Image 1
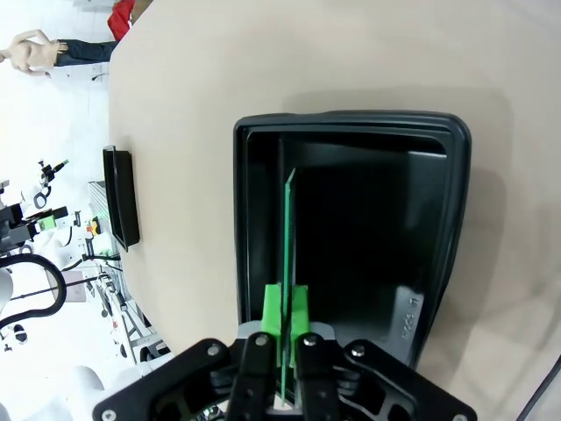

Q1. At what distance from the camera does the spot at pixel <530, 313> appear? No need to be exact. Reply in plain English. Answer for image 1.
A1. The spot at pixel <530, 313> has a depth from the camera of 4 inches.

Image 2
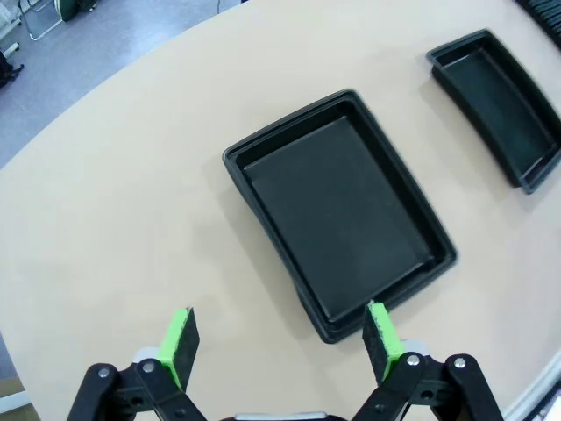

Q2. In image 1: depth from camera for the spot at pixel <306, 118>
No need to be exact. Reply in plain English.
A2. The distance between the lens and the spot at pixel <306, 118> is 6 inches.

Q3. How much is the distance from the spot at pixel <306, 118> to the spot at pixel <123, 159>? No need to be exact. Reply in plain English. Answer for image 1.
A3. In the real scene, the spot at pixel <306, 118> and the spot at pixel <123, 159> are separated by 17 inches, point to point.

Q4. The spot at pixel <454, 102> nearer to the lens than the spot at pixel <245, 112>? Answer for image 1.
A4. yes

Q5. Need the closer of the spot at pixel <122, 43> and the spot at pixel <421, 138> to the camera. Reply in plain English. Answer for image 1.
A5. Of the spot at pixel <122, 43> and the spot at pixel <421, 138>, the shallower in depth is the spot at pixel <421, 138>.

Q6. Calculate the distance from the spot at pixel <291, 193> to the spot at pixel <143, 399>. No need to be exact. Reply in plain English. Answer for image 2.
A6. The spot at pixel <291, 193> and the spot at pixel <143, 399> sit about 9 inches from each other.

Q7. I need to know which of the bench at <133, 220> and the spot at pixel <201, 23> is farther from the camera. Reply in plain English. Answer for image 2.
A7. Of the bench at <133, 220> and the spot at pixel <201, 23>, the one with the larger depth is the spot at pixel <201, 23>.

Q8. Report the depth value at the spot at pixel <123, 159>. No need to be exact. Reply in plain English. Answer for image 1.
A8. From the lens, the spot at pixel <123, 159> is about 19 inches away.

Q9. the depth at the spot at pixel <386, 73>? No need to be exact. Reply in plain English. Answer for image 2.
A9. Relative to the camera, the spot at pixel <386, 73> sits at a depth of 13 inches.

